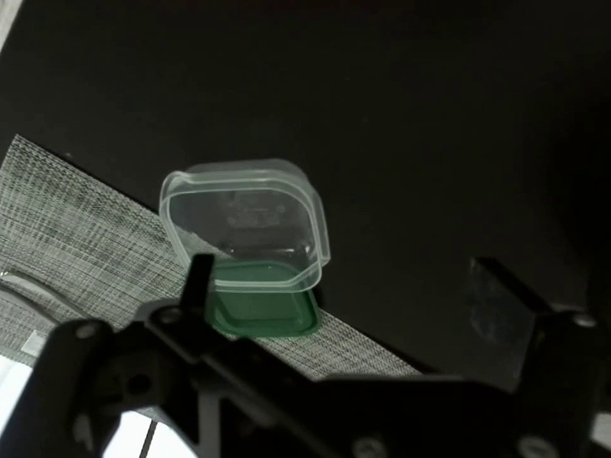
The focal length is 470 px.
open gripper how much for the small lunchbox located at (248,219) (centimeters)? roughly 10.6 cm
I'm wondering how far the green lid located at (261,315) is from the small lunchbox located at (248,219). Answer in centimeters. roughly 10.5 cm
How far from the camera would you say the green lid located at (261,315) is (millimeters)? roughly 366 mm
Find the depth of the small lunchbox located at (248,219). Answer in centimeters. roughly 29.2 cm
